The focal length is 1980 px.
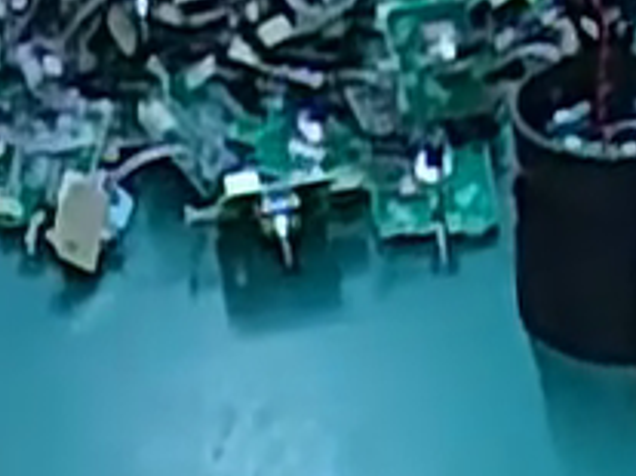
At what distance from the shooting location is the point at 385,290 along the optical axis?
1.923 feet

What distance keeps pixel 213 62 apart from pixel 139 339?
11.0 centimetres

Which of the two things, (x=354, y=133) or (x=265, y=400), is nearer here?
(x=265, y=400)

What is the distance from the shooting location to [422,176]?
0.597 metres

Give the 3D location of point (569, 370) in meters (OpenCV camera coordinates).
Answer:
(0.067, 0.035, 0.537)

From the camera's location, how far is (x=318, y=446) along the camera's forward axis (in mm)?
523

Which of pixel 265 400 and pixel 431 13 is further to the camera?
pixel 431 13

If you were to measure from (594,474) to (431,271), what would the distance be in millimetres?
100

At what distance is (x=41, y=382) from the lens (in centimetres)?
55.1

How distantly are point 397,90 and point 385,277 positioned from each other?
0.058m

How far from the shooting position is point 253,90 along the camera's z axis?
0.630 meters

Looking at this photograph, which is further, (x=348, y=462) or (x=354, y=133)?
(x=354, y=133)

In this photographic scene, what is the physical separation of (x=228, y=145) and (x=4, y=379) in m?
0.113

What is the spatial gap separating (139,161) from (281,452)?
12.1 centimetres

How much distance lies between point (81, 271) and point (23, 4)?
136 mm

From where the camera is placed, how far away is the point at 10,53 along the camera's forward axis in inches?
25.95

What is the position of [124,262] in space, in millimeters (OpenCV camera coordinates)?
(-57, 7, 586)

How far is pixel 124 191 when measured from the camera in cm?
59.4

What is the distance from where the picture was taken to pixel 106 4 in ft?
2.132

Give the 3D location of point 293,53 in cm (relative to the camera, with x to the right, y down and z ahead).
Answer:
(-0.8, -5.9, 63.0)

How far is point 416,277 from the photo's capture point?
59.0 cm
